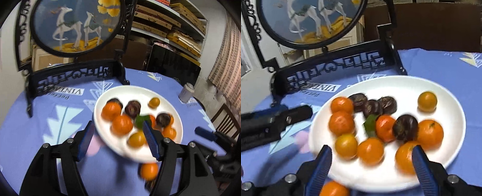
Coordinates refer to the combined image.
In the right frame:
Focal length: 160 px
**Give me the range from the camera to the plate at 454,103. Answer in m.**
0.237 m

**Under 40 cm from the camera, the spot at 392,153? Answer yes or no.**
Yes

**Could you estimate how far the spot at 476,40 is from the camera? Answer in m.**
0.785 m

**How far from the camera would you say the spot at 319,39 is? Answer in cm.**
39.6 cm

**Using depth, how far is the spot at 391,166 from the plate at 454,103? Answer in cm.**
14.7 cm

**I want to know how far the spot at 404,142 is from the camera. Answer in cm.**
19.8 cm

